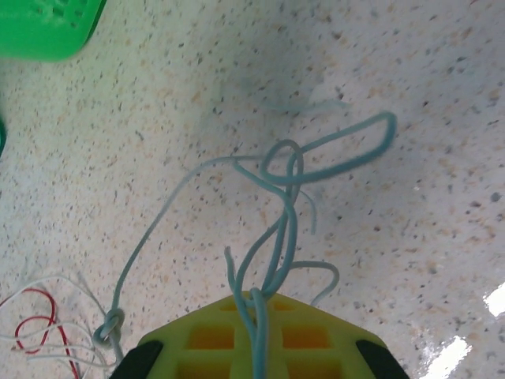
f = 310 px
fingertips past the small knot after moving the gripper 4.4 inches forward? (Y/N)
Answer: Y.
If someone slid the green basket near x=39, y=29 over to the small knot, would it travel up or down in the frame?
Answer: down
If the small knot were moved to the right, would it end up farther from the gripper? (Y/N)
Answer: N.
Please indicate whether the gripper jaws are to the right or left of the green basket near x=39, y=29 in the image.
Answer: right
